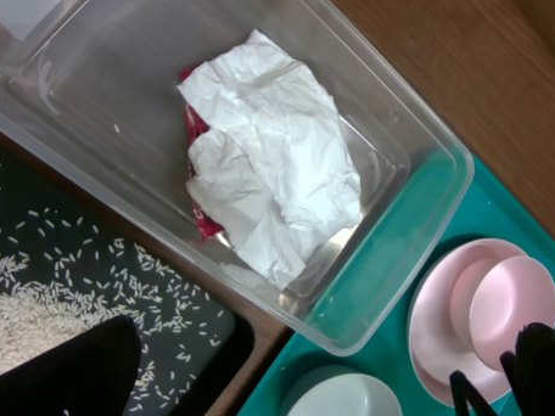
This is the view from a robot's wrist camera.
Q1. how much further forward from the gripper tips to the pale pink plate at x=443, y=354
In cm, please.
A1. ~24.1 centimetres.

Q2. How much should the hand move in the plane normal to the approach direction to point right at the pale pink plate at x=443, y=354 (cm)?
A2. Right 12.4 centimetres, then down 27.1 centimetres.

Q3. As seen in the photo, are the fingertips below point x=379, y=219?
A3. Yes.

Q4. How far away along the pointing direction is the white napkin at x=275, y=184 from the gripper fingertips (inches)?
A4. ~8.2 inches.

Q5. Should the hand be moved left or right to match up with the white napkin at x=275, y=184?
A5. Left.

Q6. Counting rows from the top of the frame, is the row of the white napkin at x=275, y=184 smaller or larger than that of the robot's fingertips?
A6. Smaller.

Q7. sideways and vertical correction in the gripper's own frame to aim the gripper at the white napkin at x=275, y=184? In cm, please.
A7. Left 4.2 centimetres, then down 5.3 centimetres.

